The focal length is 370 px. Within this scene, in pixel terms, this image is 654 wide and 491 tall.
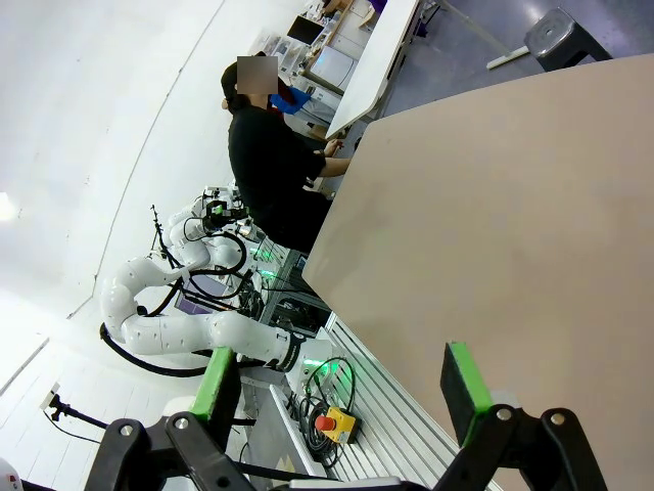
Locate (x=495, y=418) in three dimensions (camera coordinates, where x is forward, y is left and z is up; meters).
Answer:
(0.086, -0.045, -0.045)

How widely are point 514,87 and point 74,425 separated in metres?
3.35

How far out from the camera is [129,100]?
4.18 m

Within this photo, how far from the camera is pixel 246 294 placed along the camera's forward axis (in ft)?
8.24

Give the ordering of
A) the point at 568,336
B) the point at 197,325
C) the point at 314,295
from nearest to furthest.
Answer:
1. the point at 568,336
2. the point at 197,325
3. the point at 314,295

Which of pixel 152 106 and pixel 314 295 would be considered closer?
pixel 314 295

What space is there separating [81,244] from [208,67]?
3.02m

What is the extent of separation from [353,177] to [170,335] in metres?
0.73

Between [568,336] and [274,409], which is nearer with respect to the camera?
[568,336]

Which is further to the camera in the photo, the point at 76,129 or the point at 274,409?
the point at 76,129

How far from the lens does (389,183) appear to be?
924mm

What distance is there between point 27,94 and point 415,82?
5.05 metres

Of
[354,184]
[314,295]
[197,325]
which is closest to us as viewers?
[197,325]

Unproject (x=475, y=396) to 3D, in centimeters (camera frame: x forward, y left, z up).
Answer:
(9.5, -4.2, -4.1)

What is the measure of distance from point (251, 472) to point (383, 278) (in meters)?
0.50

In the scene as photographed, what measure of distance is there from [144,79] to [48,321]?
10.951ft

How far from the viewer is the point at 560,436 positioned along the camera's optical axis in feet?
0.25

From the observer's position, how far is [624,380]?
0.884 feet

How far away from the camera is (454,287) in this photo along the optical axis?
0.57 metres

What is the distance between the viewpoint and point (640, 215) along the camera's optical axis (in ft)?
1.02

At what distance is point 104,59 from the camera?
390.7cm

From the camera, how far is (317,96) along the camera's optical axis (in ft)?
15.62

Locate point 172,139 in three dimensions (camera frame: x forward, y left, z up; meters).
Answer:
(4.551, 2.116, 1.507)
